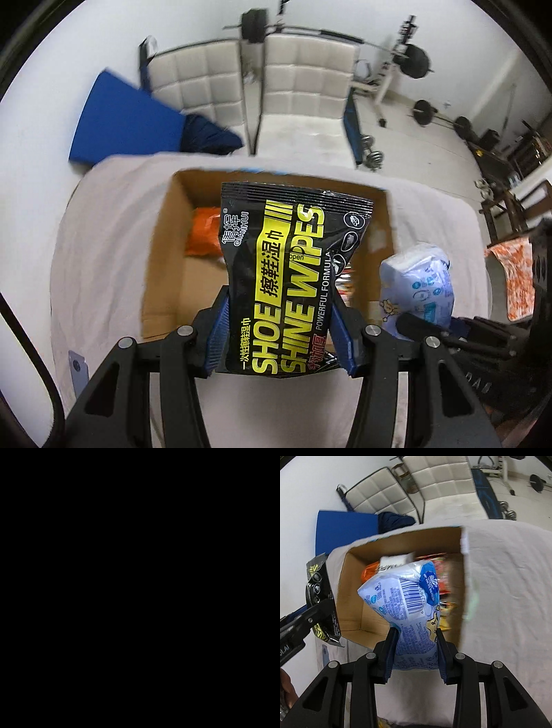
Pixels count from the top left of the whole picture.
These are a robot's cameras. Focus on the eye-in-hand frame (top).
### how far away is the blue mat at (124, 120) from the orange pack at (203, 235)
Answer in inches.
20.2 in

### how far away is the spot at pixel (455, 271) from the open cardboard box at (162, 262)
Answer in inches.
23.7 in

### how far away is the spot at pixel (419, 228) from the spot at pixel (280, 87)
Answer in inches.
31.1 in

